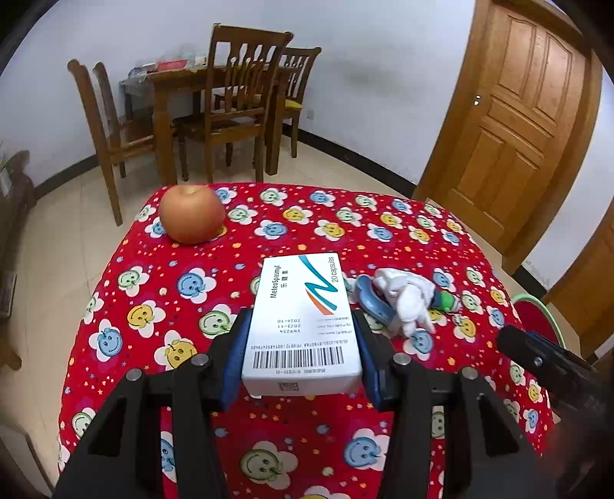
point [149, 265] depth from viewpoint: 215mm
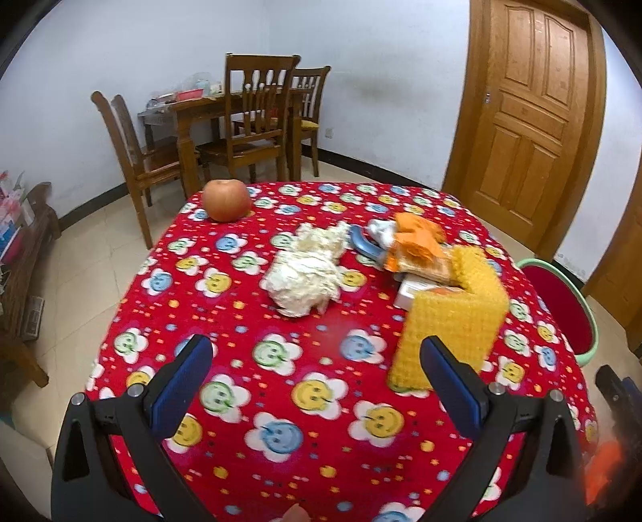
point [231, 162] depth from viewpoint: 1082mm
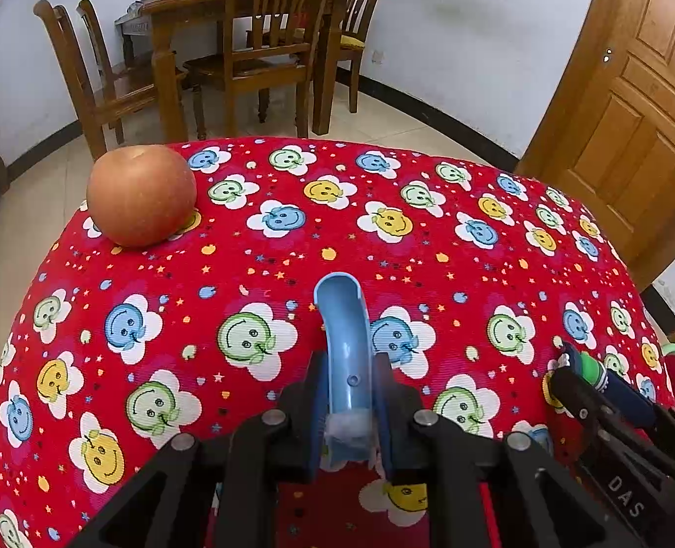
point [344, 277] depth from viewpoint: 116mm
